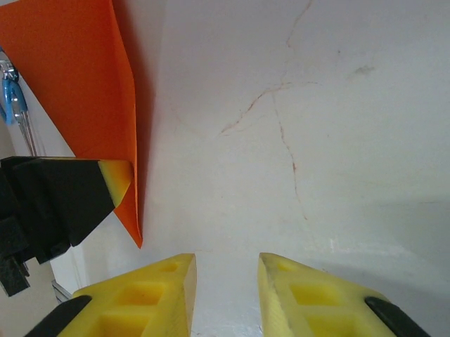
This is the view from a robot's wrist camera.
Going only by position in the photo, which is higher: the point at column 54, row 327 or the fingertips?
In the photo, the fingertips appear higher than the point at column 54, row 327.

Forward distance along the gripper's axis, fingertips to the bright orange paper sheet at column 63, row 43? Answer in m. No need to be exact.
The bright orange paper sheet at column 63, row 43: 0.14 m.

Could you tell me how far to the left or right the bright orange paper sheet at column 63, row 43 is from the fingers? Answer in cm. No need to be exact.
I'd say 11 cm left.

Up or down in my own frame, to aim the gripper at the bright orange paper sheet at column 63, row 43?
It's up.

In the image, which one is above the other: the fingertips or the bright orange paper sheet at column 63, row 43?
The bright orange paper sheet at column 63, row 43 appears above the fingertips in the image.

